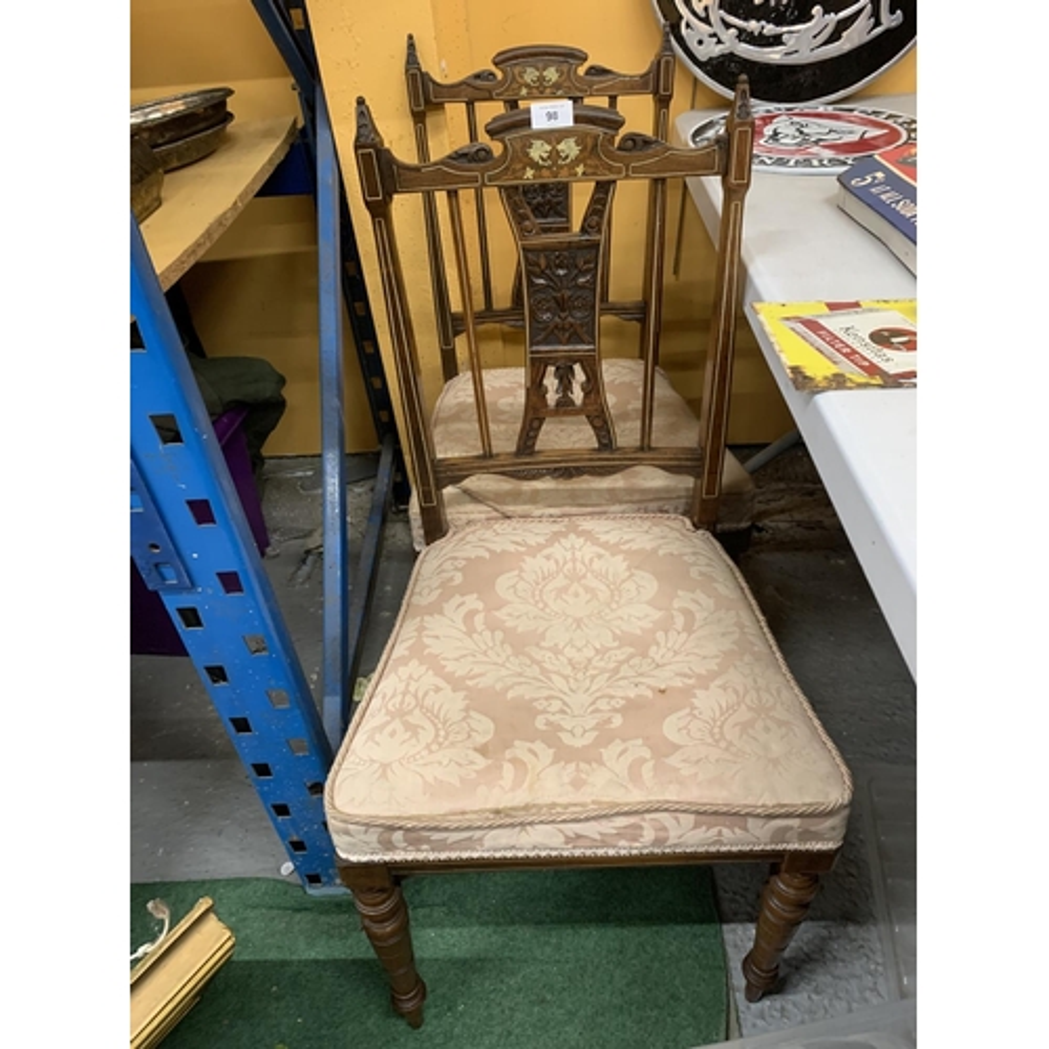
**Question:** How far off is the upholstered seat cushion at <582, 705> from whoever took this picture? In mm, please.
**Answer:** Approx. 978 millimeters

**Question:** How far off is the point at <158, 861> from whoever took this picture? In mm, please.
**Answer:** Approx. 1359 millimeters

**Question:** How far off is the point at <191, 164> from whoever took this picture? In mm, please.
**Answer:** Approx. 1307 millimeters

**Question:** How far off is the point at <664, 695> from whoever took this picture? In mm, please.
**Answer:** Approx. 977 millimeters

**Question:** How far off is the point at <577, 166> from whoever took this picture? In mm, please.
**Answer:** Approx. 941 millimeters

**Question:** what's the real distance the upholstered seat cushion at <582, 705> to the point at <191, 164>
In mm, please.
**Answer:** Approx. 871 millimeters

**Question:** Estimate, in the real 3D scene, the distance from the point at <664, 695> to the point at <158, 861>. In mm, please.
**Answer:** Approx. 791 millimeters

